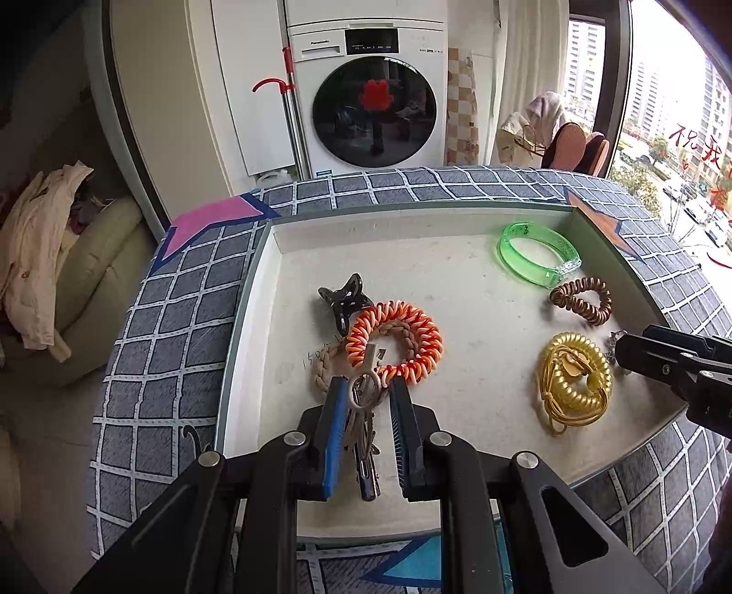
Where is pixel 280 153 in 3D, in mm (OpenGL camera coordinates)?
(-364, 652, -983)

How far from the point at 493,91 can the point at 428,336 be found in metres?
1.450

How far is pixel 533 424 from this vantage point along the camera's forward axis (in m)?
0.127

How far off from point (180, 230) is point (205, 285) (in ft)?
0.463

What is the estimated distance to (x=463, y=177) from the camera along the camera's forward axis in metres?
0.308

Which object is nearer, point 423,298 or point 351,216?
point 423,298

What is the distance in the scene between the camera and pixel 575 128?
1.656 feet

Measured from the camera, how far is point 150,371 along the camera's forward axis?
0.549 feet

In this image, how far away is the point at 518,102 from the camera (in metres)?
0.750

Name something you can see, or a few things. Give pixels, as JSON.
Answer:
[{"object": "orange coil band", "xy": [396, 341]}, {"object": "key ring", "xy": [364, 389]}]

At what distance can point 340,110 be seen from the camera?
0.866 meters

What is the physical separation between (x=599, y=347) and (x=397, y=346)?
0.149 meters

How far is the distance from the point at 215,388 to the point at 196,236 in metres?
0.208

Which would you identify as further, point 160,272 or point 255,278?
point 160,272

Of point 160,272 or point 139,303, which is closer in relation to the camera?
point 139,303

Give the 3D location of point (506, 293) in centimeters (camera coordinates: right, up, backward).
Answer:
(9.8, 1.4, -18.6)

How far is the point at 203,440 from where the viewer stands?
13.4cm

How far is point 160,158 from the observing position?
594 millimetres
